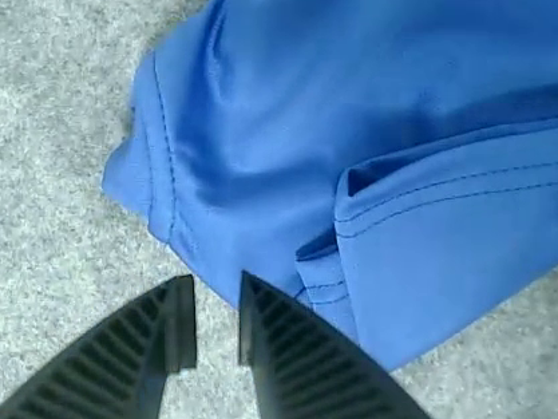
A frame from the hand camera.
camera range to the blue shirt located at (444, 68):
19 centimeters.
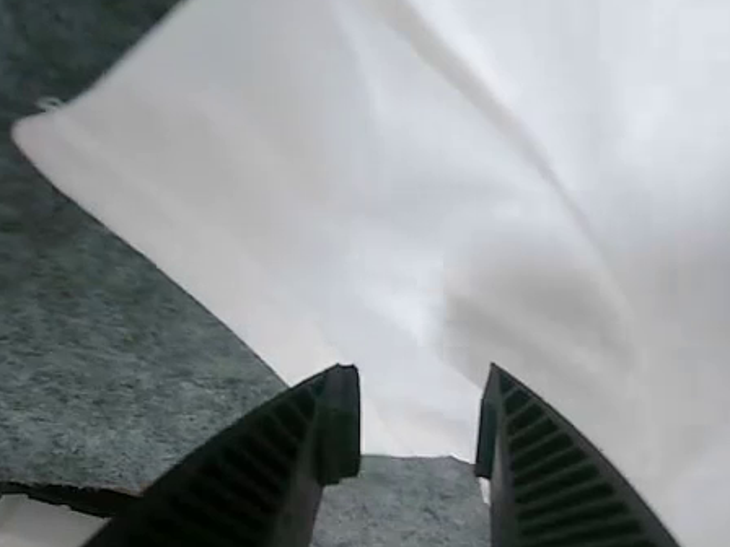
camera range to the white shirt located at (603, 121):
12 centimeters.
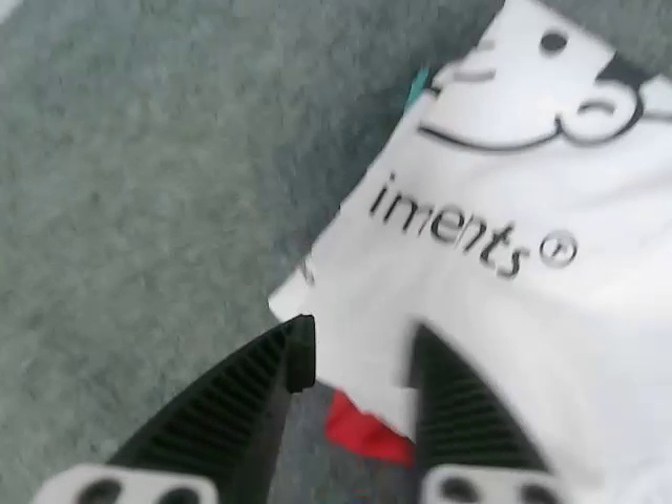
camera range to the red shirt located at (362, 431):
22 centimeters.
